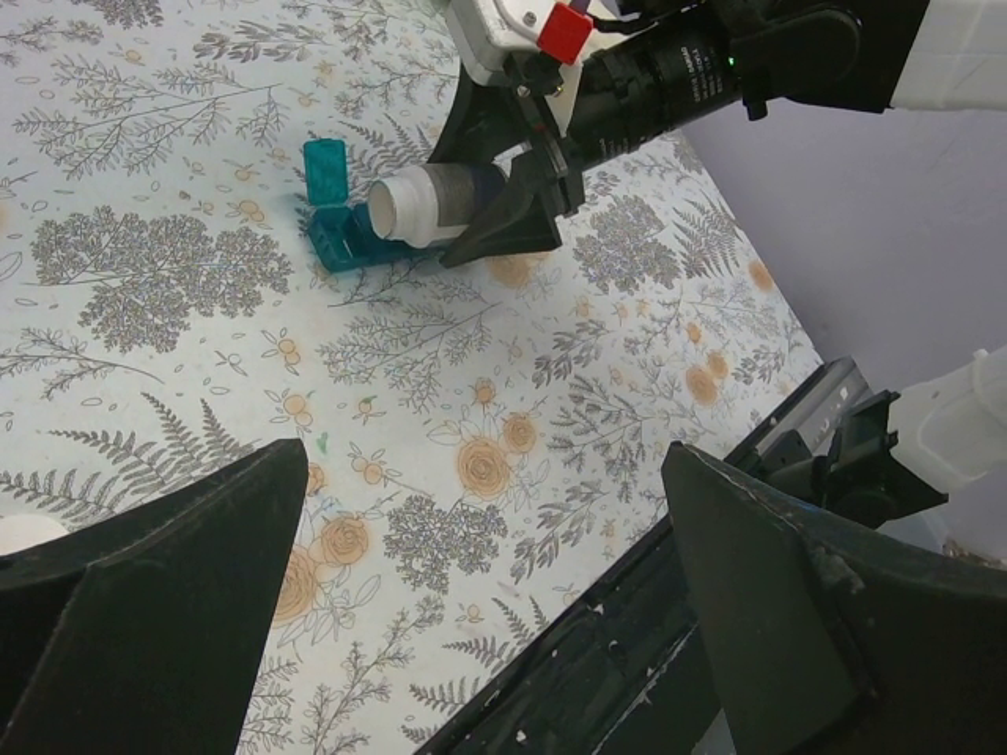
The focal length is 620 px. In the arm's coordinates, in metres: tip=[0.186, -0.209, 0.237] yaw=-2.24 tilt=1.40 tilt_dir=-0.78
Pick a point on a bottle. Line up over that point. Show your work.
Bottle: at (420, 205)
Where the gripper would land: (254, 586)
Offset right in the image ≈ 0.037 m
Offset up in the image ≈ 0.211 m
Image right, in the arm's axes = (cos(yaw), sin(yaw)) = (cos(-2.24), sin(-2.24)) = (-0.620, -0.784)
Image up, in the arm's axes = (-sin(yaw), cos(yaw)) = (0.784, -0.620)
Move = offset right × image right + offset up × image up = 0.037 × (-0.620, -0.784) + 0.211 × (0.784, -0.620) = (0.142, -0.160) m
New position = tip + move = (0.186, -0.209) + (0.142, -0.160) = (0.328, -0.369) m
Distance to move = √(0.142² + (-0.160)²) = 0.214 m
Lined up before moving (within 0.02 m)? 0.214 ≥ 0.02, so no
